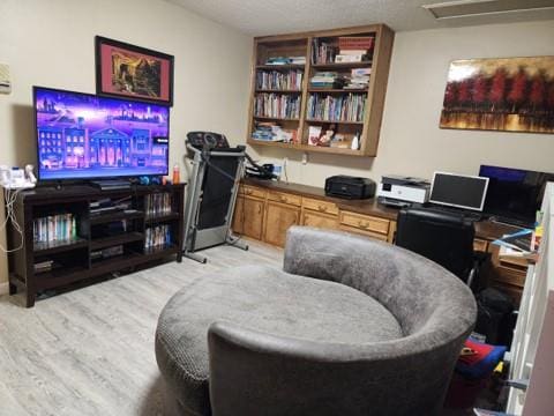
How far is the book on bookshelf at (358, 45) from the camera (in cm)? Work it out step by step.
Edges: (337, 45), (373, 44)
Actual size ~ 35.2 cm
Size in pixels = sqrt((373 - 337)**2 + (45 - 44)**2) = 36 px
Focal length ~ 360 px
Depth = focal length * actual size / size in pixels = 360 * 35.2 / 36 = 352.0 cm
